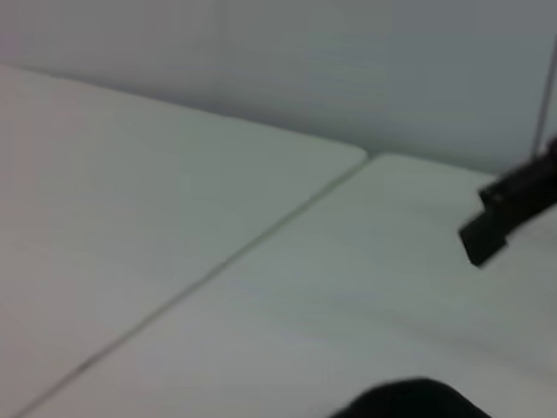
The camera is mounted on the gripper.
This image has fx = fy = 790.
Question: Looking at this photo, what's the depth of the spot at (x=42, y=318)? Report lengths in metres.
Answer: Roughly 0.522 m from the viewpoint.

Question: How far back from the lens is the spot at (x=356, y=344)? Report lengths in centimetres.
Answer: About 51.9 cm.

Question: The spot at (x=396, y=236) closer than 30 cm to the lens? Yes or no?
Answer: No.

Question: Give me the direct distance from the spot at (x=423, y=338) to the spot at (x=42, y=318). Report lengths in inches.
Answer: 9.9 in or so.

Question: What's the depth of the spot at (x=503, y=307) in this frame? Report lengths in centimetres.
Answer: I'd say 57.5 cm.

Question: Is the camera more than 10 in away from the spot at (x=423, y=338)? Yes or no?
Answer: Yes.

